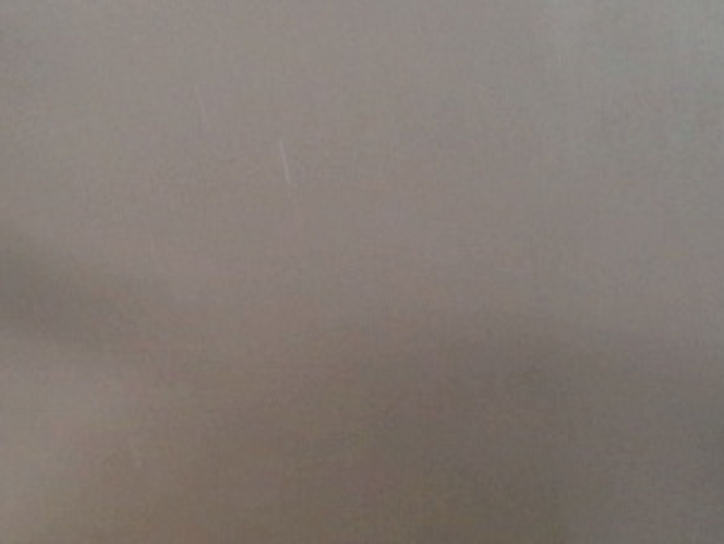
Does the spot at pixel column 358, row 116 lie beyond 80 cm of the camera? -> No.
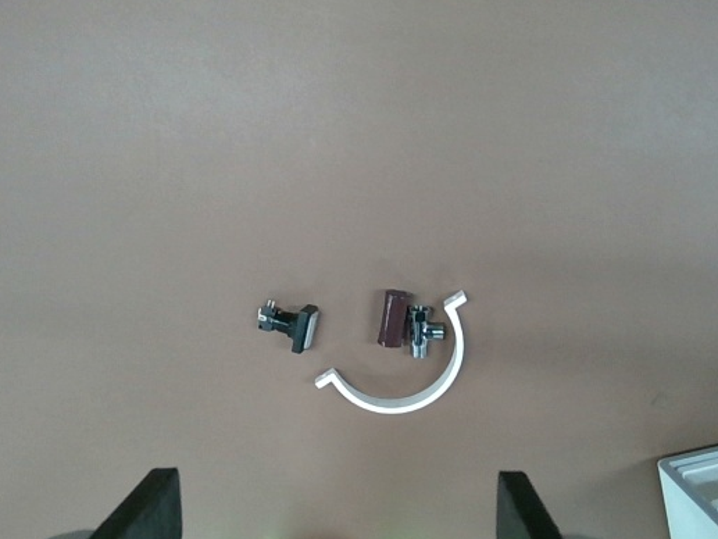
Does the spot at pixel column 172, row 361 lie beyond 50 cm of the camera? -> Yes.
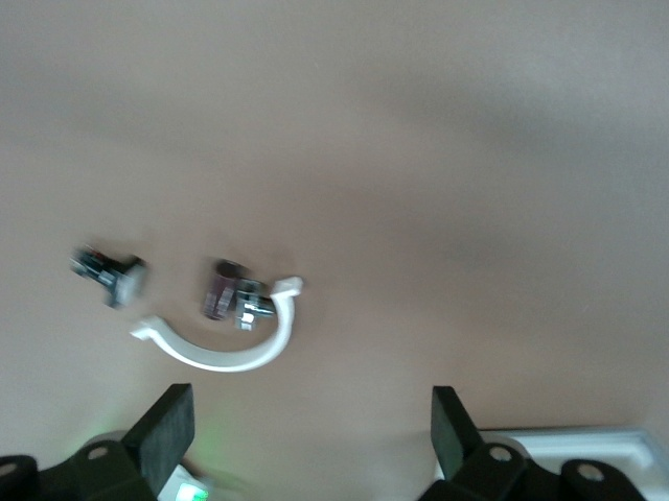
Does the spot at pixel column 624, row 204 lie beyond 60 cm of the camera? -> No.
